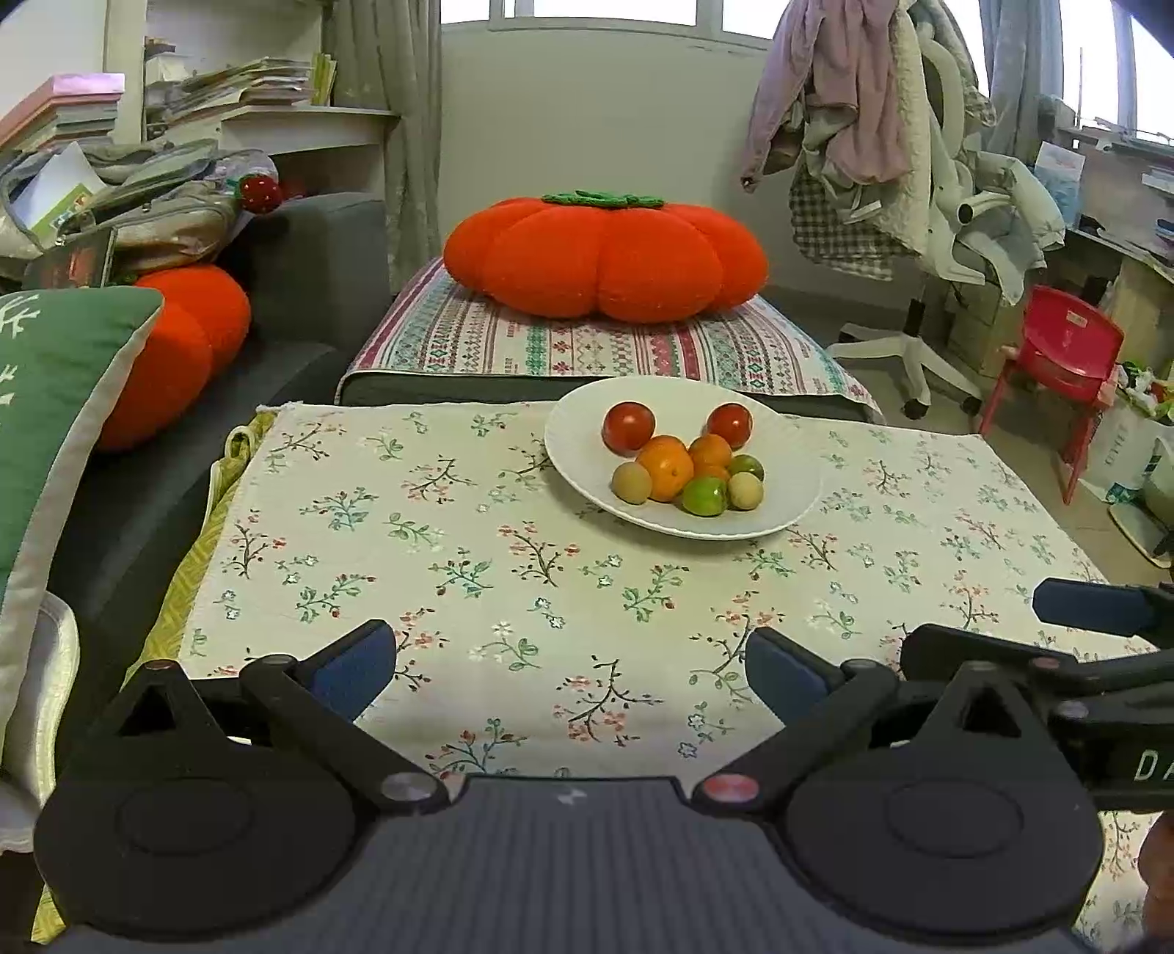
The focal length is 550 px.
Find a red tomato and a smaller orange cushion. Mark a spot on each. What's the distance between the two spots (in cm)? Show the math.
Red tomato: at (629, 422), depth ≈ 41.1 cm
Smaller orange cushion: at (173, 365), depth ≈ 34.7 cm
Offset in the image plane ≈ 36.9 cm
Depth offset = 41.1 − 34.7 = 6.4 cm
Straight-line distance = √(offset in the image plane² + depth offset²) = √(36.9² + 6.4²) = 37.5 cm
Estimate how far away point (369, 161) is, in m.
1.588
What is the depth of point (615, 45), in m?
1.437
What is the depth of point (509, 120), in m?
1.631
